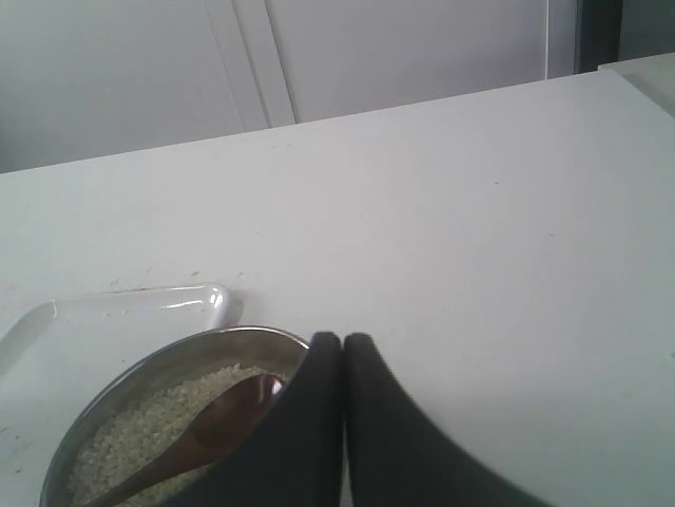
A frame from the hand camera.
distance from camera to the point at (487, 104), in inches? 25.5 inches.
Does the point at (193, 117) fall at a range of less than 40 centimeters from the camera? No.
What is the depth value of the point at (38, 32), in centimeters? 94.1 centimeters.
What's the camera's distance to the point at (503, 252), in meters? 0.402 meters.
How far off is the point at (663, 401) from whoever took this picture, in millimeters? 277 millimeters.
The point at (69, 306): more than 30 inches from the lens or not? No.
